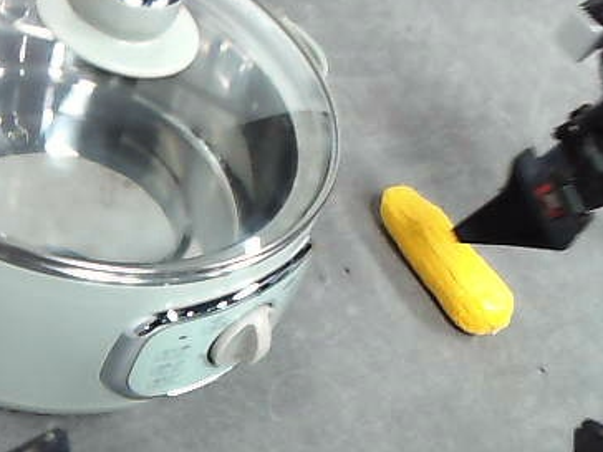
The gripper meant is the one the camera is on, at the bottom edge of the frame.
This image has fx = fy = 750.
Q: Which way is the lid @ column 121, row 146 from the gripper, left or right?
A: left
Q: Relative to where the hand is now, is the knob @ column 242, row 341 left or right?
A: left
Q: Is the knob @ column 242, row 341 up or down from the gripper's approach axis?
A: down
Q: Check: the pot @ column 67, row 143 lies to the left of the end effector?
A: yes
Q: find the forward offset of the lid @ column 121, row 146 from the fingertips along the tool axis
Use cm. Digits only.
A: 34.2
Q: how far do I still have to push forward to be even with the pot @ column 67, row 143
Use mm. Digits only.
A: 337
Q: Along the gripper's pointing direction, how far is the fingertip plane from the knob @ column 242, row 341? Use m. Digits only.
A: 0.210
